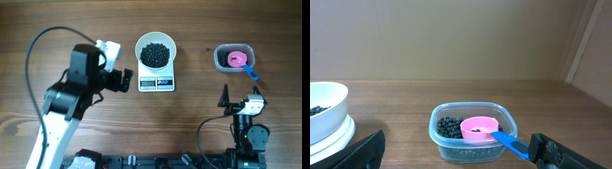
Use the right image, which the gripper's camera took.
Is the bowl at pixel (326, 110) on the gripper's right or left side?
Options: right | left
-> left
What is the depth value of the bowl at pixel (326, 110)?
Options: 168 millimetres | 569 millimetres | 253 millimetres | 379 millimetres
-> 253 millimetres
